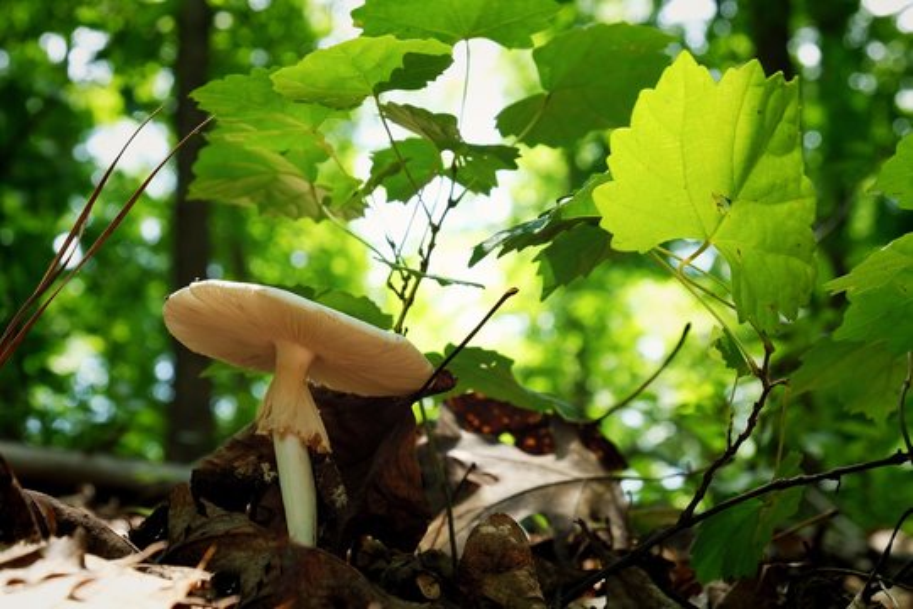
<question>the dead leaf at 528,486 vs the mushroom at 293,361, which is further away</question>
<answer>The dead leaf is more distant.</answer>
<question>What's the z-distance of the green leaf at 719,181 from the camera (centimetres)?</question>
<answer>It's about 40.8 centimetres away.</answer>
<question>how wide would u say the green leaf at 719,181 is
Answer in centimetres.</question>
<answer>Best guess: 8.4 centimetres.</answer>
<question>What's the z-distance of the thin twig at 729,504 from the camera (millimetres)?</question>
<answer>Roughly 450 millimetres.</answer>
